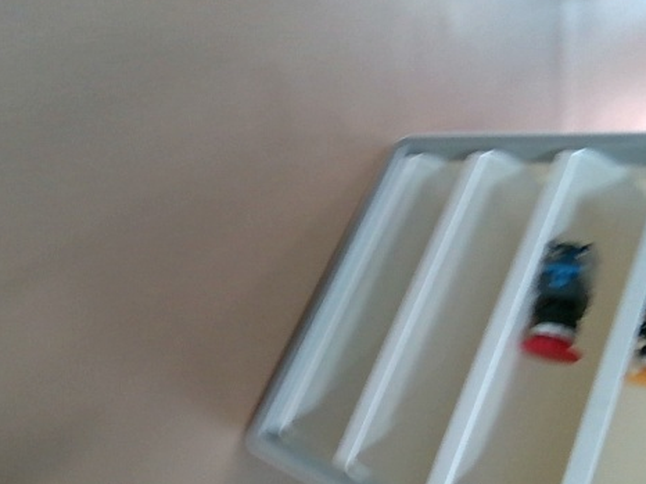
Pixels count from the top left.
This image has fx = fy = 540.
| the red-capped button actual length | 8.1 cm |
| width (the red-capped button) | 3.3 cm |
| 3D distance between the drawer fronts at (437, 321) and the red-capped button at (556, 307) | 7.9 cm |
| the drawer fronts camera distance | 37.9 cm |
